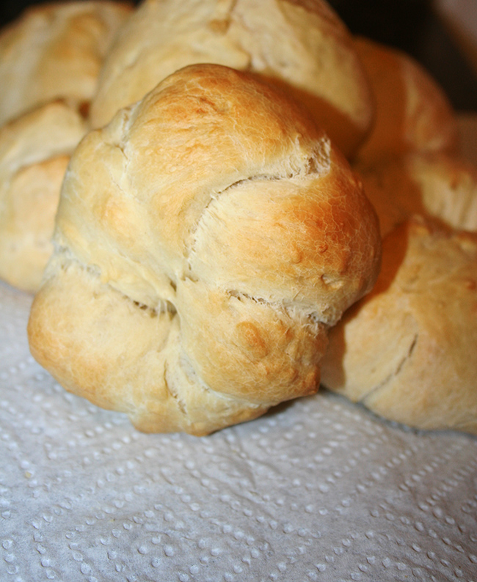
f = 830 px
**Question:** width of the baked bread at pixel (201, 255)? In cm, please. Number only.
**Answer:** 9

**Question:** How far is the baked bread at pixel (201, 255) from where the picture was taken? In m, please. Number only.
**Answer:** 0.21

